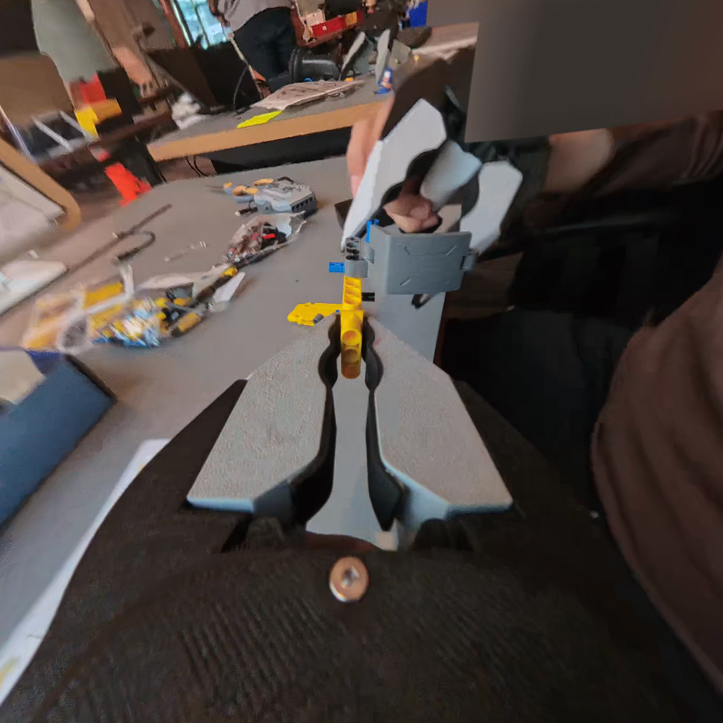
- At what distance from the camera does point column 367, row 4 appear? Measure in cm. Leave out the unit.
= 479.4
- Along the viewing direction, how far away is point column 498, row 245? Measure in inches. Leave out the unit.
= 44.7
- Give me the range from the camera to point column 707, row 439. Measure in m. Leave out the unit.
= 0.176
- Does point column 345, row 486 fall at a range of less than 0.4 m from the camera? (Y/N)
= Y.
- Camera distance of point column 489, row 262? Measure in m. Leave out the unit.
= 1.447
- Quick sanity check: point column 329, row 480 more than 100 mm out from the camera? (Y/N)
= N.
